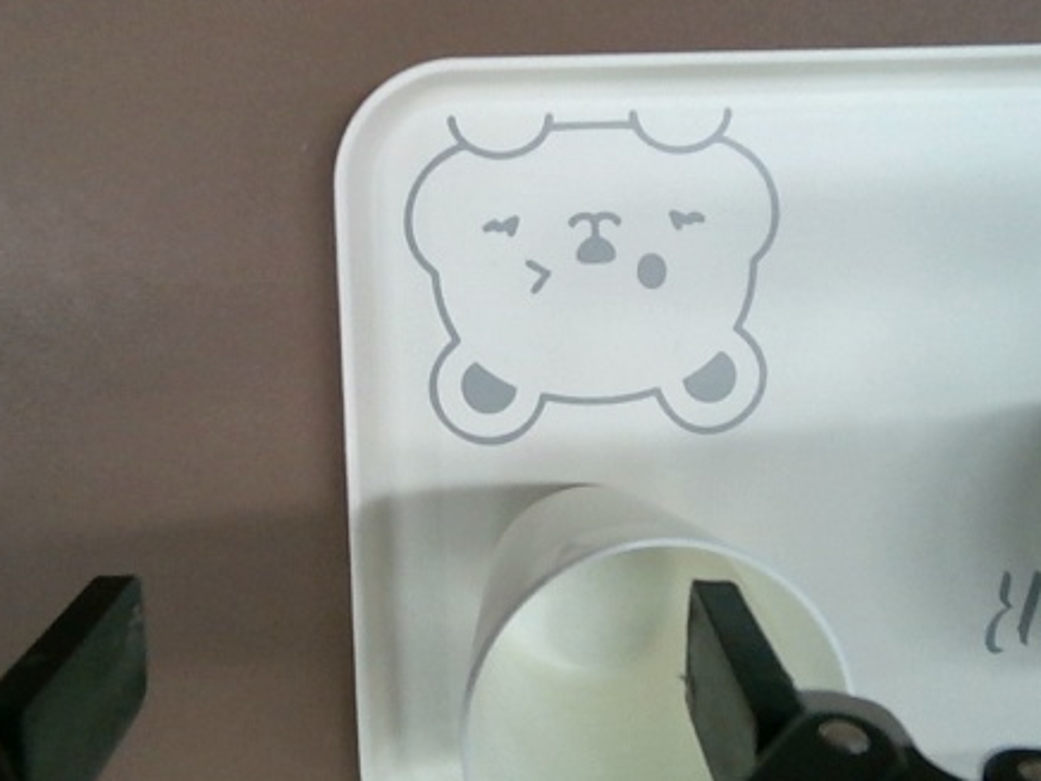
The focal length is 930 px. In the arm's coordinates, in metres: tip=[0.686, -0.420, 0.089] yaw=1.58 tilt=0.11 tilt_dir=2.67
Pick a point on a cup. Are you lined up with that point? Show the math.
Cup: at (600, 653)
Going straight down, the gripper lands at: (420, 508)
Offset right in the picture: about 0.050 m
Offset up in the picture: about -0.042 m
Picture right, in the arm's axes = (cos(yaw), sin(yaw)) = (cos(1.58), sin(1.58)) = (-0.009, 1.000)
Picture up, in the arm's axes = (-sin(yaw), cos(yaw)) = (-1.000, -0.009)
Move = offset right * picture right + offset up * picture up = 0.050 * (-0.009, 1.000) + (-0.042) * (-1.000, -0.009) = (0.042, 0.050) m
Goal = tip + move = (0.686, -0.420) + (0.042, 0.050) = (0.728, -0.370) m
Distance to move = sqrt(0.042^2 + 0.050^2) = 0.065 m
Lined up (within 0.02 m)? 0.065 >= 0.02, so no
